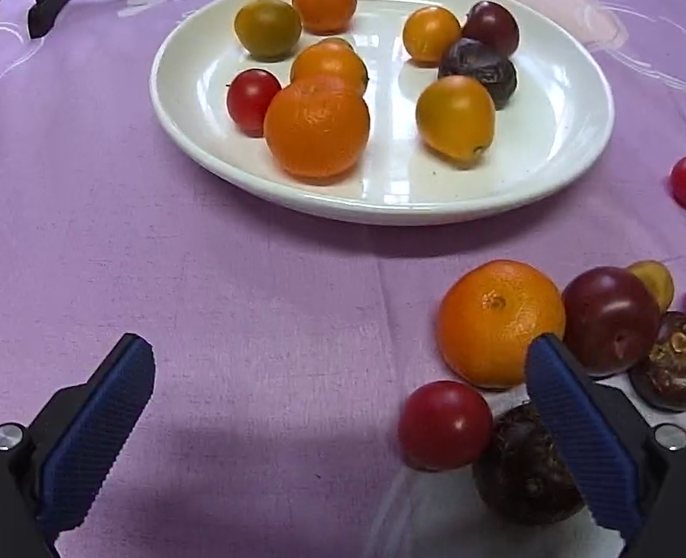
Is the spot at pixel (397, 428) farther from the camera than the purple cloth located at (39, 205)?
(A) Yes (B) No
B
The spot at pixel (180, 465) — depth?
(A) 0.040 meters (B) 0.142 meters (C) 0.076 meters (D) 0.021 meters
B
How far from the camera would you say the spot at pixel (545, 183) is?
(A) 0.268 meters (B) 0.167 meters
B
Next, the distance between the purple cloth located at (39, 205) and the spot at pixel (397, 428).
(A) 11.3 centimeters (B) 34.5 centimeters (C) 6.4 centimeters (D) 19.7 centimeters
D
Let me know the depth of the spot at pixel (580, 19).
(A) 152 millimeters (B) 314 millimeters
B
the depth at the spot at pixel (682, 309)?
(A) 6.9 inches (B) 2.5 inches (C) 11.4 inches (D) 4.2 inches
A
